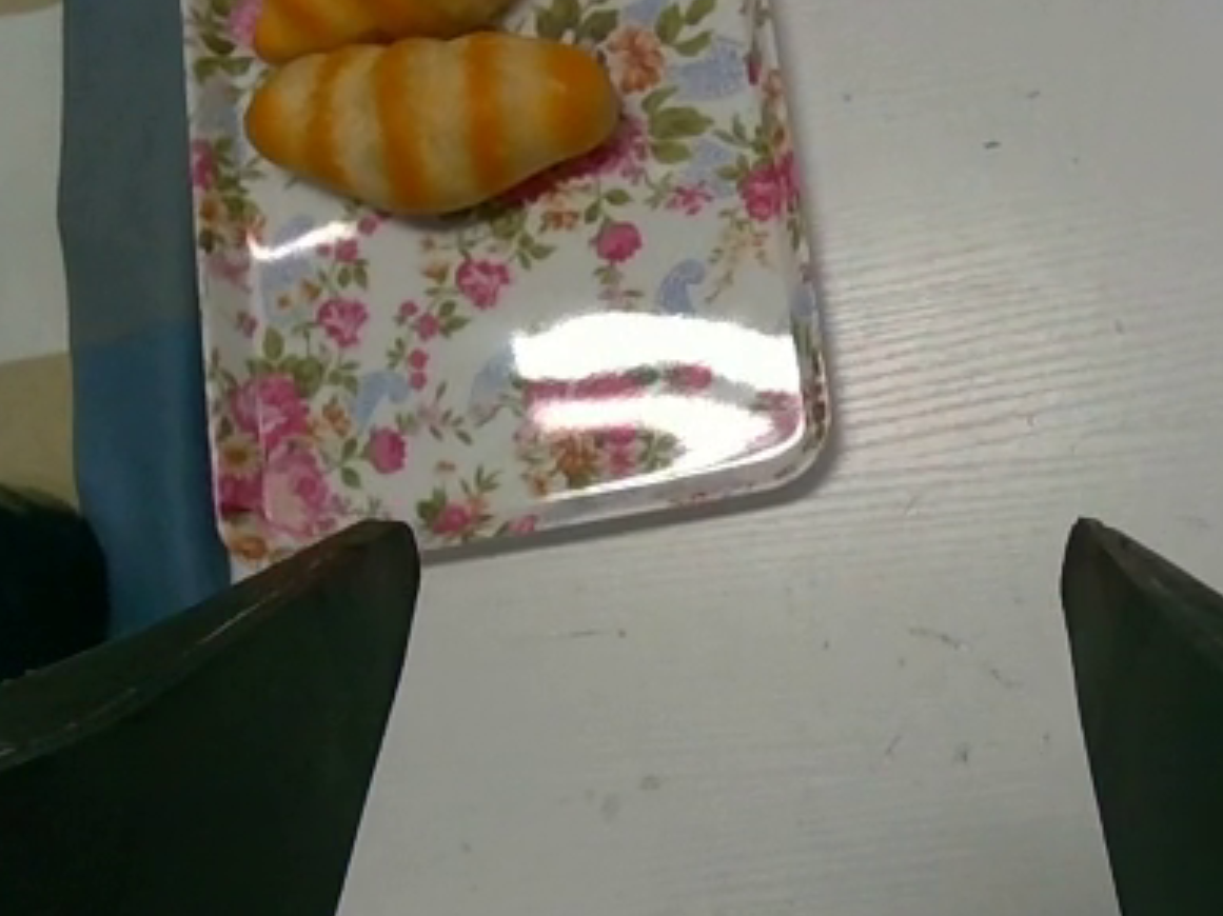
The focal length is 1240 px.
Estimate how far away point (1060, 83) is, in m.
0.409
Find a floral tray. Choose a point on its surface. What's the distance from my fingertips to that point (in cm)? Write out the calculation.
Where the fingertips would meet: pixel (735, 554), depth ≈ 14.9 cm
Floral tray: pixel (586, 349), depth ≈ 41.8 cm
Ahead = object depth - fingertip depth = 41.8 - 14.9 = 26.9 cm
Right of the fingertips ≈ -6.2 cm
Down from the fingertips ≈ -4.0 cm
Straight-line distance = sqrt(ahead^2 + right^2 + down^2) = sqrt(26.9^2 + (-6.2)^2 + (-4.0)^2) = 27.9 cm
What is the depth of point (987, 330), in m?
0.400
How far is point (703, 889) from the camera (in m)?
0.388
